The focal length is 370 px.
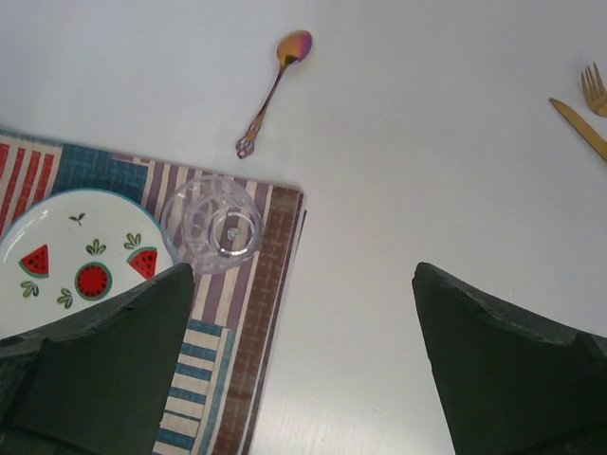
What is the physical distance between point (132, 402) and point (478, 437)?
0.090 m

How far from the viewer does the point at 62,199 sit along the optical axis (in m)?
0.394

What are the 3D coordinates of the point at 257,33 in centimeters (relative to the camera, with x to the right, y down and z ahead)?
(-5.7, -22.5, 42.8)

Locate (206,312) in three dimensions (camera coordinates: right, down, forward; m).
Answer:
(-0.106, 0.090, 0.391)

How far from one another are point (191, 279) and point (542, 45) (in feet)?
1.511

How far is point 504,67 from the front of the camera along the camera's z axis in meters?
0.406

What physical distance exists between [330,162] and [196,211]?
0.509ft

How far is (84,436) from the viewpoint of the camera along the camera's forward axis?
3.03 inches

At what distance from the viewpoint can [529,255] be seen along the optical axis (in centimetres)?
38.1

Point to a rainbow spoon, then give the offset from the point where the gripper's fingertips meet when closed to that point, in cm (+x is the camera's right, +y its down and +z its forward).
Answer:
(273, 93), offset (-3.5, -16.8, 26.8)

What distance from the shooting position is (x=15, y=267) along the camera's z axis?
397 millimetres

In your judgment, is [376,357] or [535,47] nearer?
[376,357]

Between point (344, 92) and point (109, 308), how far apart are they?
373 millimetres

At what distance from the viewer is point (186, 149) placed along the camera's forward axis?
416mm

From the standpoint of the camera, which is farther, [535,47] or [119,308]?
[535,47]

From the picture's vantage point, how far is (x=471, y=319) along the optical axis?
0.320ft

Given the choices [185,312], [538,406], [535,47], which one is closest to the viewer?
[538,406]

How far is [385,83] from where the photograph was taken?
0.412m

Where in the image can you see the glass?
(211, 223)
